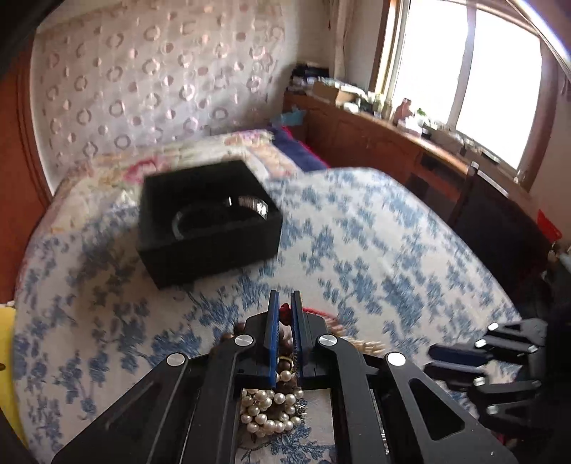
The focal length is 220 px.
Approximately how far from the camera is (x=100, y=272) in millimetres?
178

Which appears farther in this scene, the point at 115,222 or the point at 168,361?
the point at 115,222

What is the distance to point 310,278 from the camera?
21.6 cm

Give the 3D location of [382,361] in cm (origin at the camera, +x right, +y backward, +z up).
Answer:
(3.8, -7.0, -4.6)

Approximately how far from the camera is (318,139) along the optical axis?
1716 millimetres

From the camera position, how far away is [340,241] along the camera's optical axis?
260 millimetres

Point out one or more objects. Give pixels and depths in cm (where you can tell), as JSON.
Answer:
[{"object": "red bead string", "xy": [284, 313]}, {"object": "black open box", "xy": [208, 220], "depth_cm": 25.4}, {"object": "wooden cabinet", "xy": [374, 139], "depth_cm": 126.3}]

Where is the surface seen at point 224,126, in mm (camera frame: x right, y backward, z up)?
(-584, -1834, 1112)

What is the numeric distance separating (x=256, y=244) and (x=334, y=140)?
1.648 m

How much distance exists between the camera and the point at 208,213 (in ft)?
0.849

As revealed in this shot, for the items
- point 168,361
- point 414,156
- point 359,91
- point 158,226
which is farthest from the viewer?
point 359,91

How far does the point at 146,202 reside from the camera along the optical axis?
20.2 centimetres

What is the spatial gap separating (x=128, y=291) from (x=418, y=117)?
1785mm

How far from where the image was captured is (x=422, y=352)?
165mm

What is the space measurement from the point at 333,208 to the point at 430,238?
168mm

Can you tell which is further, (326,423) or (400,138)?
(400,138)

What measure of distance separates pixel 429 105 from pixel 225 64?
1.754 meters

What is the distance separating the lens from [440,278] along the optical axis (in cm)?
23.6
